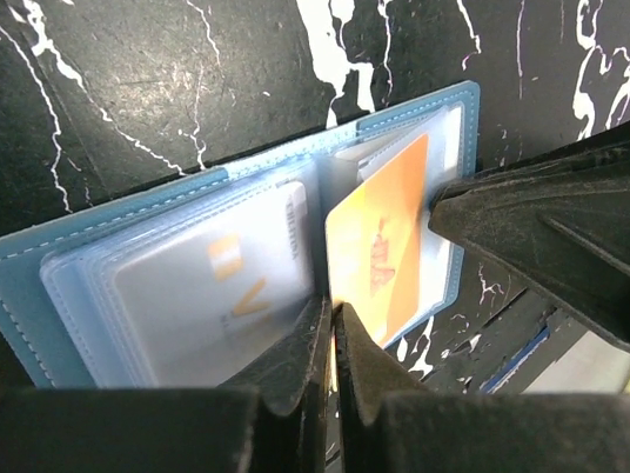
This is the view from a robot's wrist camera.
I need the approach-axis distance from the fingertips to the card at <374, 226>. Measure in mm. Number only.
18
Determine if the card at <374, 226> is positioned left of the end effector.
No.
